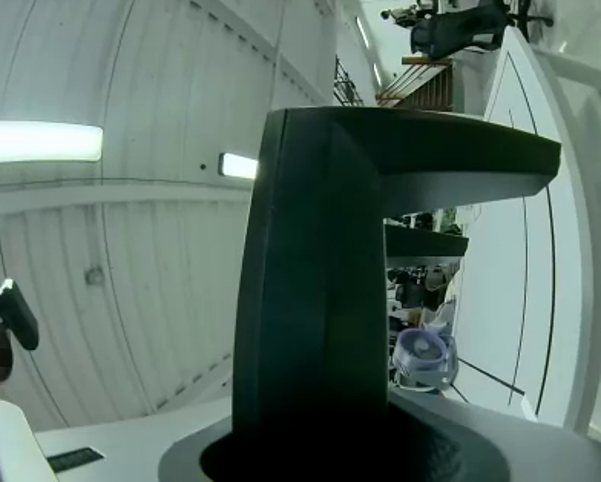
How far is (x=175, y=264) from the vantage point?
6.527ft

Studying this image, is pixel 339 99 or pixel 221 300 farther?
pixel 339 99

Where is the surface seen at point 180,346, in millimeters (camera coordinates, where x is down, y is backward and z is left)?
(971, -2015, 1189)

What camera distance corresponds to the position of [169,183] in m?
1.704

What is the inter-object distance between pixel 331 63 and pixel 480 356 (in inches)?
188.97

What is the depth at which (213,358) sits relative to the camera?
2389 mm

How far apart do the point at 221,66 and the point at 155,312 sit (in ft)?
7.905

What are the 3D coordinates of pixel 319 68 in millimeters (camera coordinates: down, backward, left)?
(-3082, -3702, -243)

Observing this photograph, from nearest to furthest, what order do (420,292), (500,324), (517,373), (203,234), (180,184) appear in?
1. (517,373)
2. (500,324)
3. (180,184)
4. (203,234)
5. (420,292)

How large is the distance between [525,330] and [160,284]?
2245 millimetres

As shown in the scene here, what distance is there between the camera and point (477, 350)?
1.214 ft

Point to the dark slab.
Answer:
(321, 306)

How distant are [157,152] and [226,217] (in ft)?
3.135

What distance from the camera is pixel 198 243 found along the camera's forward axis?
219.8cm

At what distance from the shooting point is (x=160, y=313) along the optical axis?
1849 mm

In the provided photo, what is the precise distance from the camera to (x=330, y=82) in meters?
3.786

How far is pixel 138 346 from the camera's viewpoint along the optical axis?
5.412 feet

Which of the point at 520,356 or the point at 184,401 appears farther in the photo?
the point at 184,401
